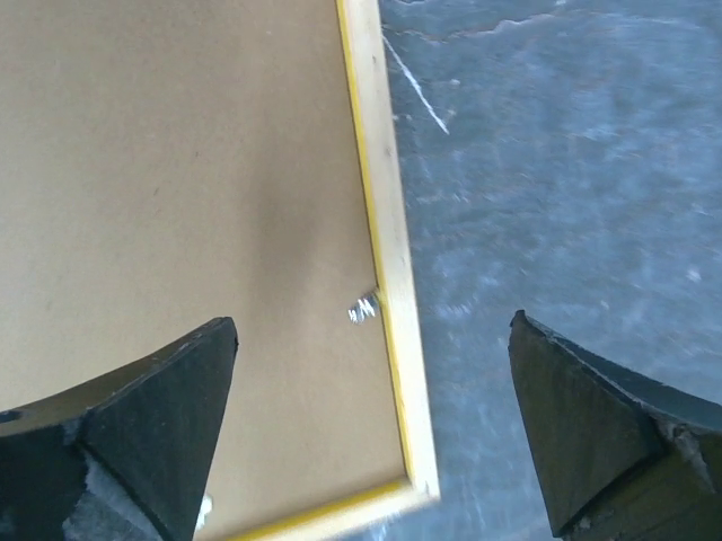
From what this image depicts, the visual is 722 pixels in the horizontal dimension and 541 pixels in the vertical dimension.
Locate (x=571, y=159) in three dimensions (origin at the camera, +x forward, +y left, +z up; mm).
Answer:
(263, -116, 61)

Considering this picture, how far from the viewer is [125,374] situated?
0.099 meters

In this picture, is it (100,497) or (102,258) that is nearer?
(100,497)

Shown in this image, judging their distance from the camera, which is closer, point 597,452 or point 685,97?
point 597,452

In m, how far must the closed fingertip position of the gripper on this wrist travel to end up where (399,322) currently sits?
0.096

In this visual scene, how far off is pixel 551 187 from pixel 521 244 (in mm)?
34

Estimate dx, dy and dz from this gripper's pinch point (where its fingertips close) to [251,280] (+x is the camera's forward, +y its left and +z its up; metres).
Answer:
(0.077, 0.054, 0.013)

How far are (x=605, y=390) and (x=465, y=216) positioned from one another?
0.175 metres

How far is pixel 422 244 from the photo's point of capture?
0.251 m

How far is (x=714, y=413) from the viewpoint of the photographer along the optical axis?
2.94 inches

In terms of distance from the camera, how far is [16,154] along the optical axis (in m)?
0.193

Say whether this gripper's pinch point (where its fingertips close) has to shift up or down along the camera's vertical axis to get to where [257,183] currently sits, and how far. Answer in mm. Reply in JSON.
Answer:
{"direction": "up", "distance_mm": 56}

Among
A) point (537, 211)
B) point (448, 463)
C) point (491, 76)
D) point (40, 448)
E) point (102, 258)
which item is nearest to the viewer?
point (40, 448)

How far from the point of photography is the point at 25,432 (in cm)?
6.5

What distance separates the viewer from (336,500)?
26.6 cm

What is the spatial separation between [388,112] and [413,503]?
0.686ft

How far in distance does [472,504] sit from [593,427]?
245 millimetres

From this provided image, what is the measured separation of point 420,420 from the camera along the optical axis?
26.0cm

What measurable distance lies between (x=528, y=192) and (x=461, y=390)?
0.118m

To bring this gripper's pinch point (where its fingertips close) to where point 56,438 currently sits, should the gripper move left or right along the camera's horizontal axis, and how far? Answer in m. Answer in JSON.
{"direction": "left", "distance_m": 0.045}

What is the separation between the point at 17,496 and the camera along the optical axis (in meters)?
0.060

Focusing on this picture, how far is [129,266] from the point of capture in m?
0.212

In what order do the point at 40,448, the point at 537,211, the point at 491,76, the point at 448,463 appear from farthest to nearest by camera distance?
the point at 448,463 → the point at 537,211 → the point at 491,76 → the point at 40,448

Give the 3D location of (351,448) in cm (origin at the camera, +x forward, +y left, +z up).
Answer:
(26.4, 0.5, -9.6)

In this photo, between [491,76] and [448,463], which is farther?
[448,463]

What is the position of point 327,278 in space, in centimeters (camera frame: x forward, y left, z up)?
(23.6, 1.6, -0.4)

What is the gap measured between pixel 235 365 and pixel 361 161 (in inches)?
4.47
